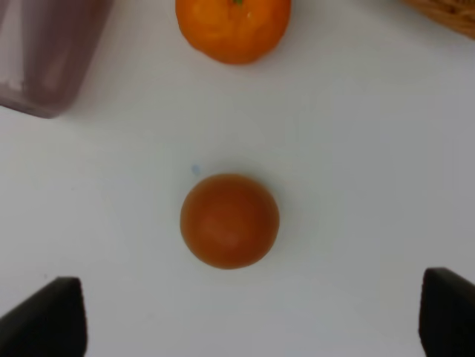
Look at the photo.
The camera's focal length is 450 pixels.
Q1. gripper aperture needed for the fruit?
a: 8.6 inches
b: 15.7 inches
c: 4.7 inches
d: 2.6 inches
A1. d

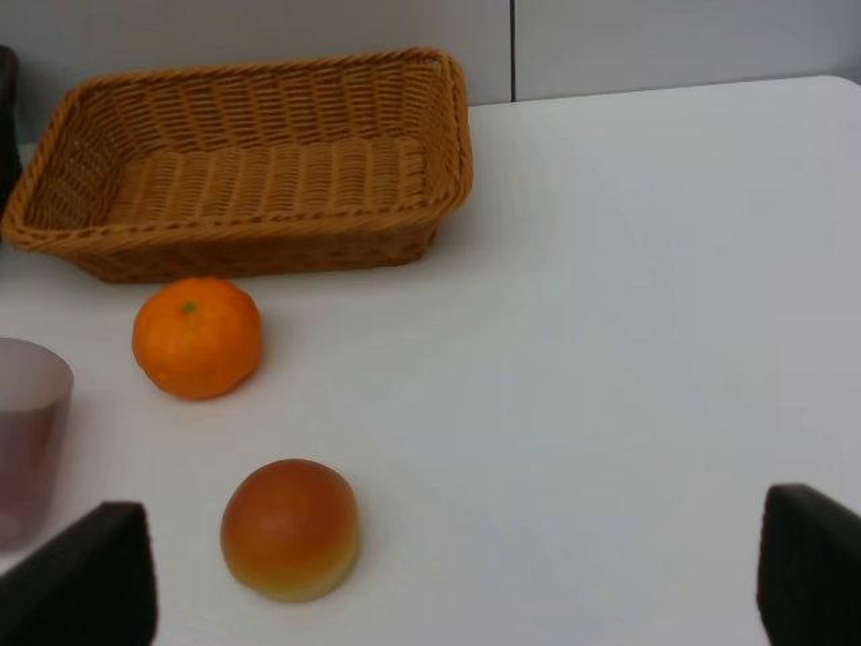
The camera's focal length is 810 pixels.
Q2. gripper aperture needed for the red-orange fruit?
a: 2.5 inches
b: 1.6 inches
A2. a

